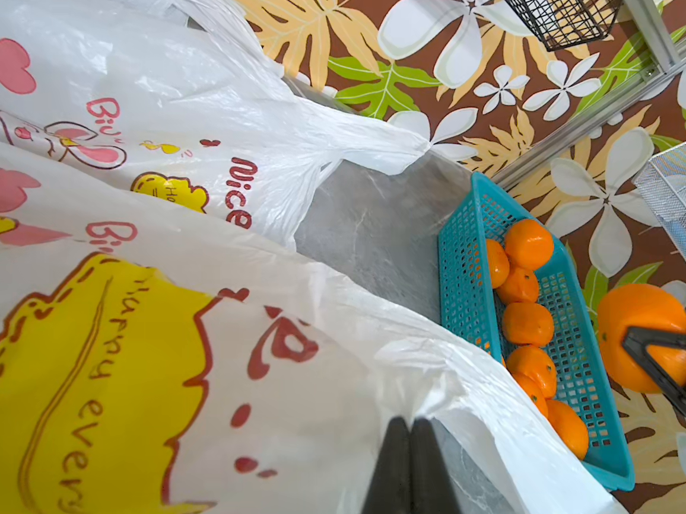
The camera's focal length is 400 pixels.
**Question:** Give me the range from the camera to the spot at pixel 499,98. Give it in centimetres. A rough figure will do.
**Answer:** The spot at pixel 499,98 sits about 66 cm away.

**Question:** Give me the range from the camera to the spot at pixel 557,56. Give it in centimetres. A rough figure will do.
**Answer:** The spot at pixel 557,56 sits about 59 cm away.

**Question:** Give me the range from the camera to the spot at pixel 200,74. Give it in centimetres. A rough figure will do.
**Answer:** The spot at pixel 200,74 sits about 33 cm away.

**Question:** Give me the range from the camera to the spot at pixel 410,212. Give it in centimetres. A rough figure will do.
**Answer:** The spot at pixel 410,212 sits about 59 cm away.

**Question:** Give me the range from the camera to the spot at pixel 642,182. Give it in centimetres. A rough figure will do.
**Answer:** The spot at pixel 642,182 sits about 52 cm away.

**Question:** Give me the range from the camera to the spot at pixel 472,287. Give it in centimetres. A rough figure will do.
**Answer:** The spot at pixel 472,287 sits about 47 cm away.

